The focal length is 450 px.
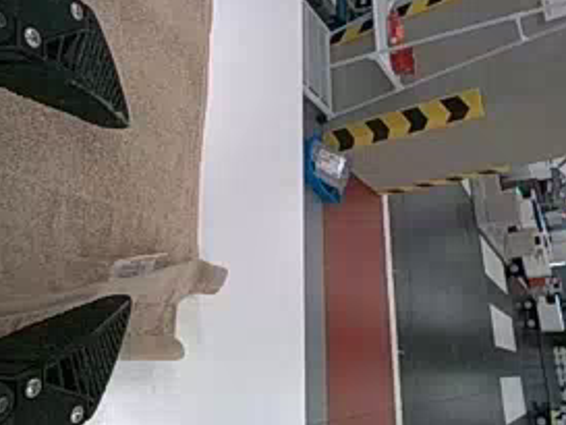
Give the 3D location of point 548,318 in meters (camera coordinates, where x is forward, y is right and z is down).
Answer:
(9.102, 5.477, 2.185)

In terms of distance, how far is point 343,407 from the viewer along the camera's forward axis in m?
2.120

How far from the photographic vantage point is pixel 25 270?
19.7cm

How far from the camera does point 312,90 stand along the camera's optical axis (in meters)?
2.200

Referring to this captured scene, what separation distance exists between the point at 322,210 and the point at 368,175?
51.7 cm

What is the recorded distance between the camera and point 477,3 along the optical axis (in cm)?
209.6

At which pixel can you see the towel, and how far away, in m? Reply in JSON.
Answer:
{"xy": [75, 171], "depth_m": 0.224}

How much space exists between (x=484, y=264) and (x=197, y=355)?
6.451 metres

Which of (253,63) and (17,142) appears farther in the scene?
(253,63)

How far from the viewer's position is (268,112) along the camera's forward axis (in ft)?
1.332

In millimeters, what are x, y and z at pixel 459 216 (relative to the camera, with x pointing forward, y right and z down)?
(5227, 2070, 49)

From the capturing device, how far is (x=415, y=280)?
3431 millimetres

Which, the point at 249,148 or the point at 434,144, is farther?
the point at 434,144

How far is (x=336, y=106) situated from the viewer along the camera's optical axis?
2.358 metres

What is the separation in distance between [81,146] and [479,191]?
693.7 centimetres

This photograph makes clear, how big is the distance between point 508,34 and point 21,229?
2.244 m

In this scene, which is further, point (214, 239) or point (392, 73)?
point (392, 73)

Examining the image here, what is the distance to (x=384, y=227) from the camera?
9.988 ft
